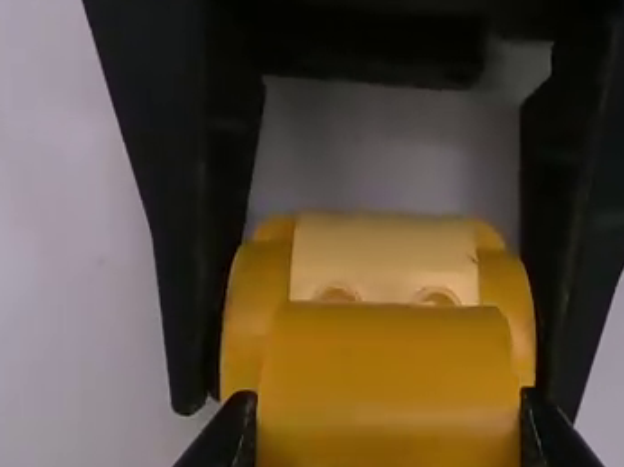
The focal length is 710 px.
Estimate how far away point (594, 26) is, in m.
0.119
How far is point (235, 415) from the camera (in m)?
0.083
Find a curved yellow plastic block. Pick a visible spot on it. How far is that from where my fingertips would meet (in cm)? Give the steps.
Where the fingertips would meet: pixel (374, 433), depth ≈ 9.5 cm
Curved yellow plastic block: pixel (385, 404), depth ≈ 8.4 cm
Ahead = object depth - fingertip depth = 8.4 - 9.5 = -1.1 cm
Right of the fingertips ≈ 0.1 cm
Down from the fingertips ≈ -0.7 cm
Distance = √(ahead² + right² + down²) = √((-1.1)² + 0.1² + (-0.7)²) = 1.3 cm
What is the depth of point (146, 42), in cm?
11.1
